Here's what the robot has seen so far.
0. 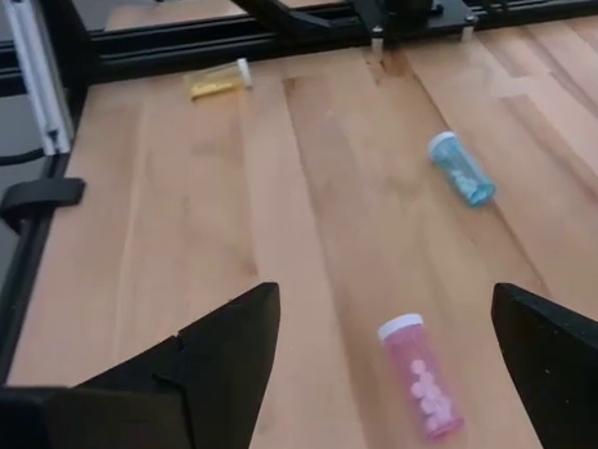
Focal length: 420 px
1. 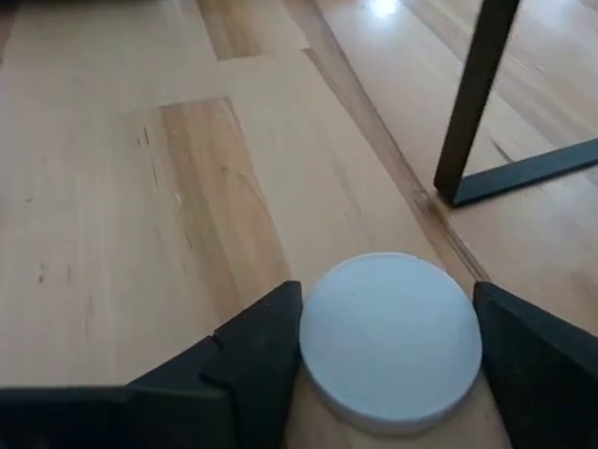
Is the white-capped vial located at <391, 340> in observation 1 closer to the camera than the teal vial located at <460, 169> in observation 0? Yes.
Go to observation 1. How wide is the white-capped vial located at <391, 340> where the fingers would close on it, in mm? 38
